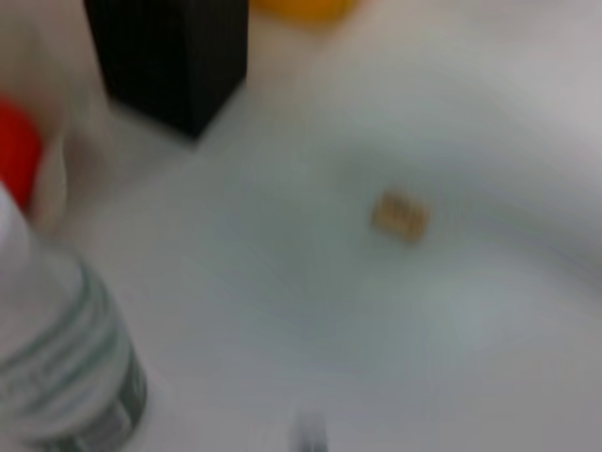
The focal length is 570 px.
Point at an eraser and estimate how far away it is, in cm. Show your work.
Location: (401, 214)
Edge pixels: (375, 204), (426, 228)
Apparent size = √((426 - 375)² + (228 - 204)²) = 56 px
Actual size ≈ 3.5 cm
Distance = focal length × actual size / apparent size = 570 × 3.5 / 56 = 35.6 cm
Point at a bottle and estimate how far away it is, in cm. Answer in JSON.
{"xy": [55, 357], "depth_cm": 19.8}
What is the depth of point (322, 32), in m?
0.437
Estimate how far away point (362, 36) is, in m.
0.438
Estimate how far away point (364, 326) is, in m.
0.322
